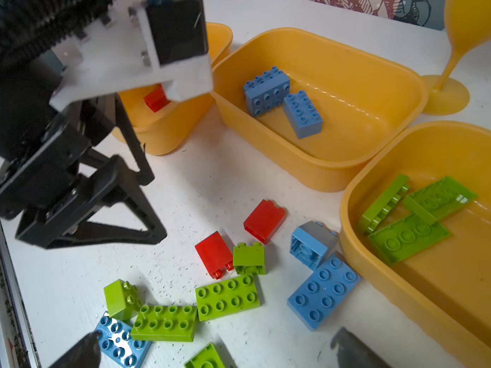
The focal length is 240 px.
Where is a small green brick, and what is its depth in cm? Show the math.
Position in the image: (162, 322)
Endpoints: (135, 323), (196, 324)
Apparent size = √((196 - 135)² + (324 - 323)²) = 61 px
Physical size ≈ 6.4 cm
Depth = focal length × physical size / apparent size = 240 × 6.4 / 61 = 25.2 cm
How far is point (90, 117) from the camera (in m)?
0.146
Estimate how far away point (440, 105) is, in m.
0.308
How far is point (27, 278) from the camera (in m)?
0.320
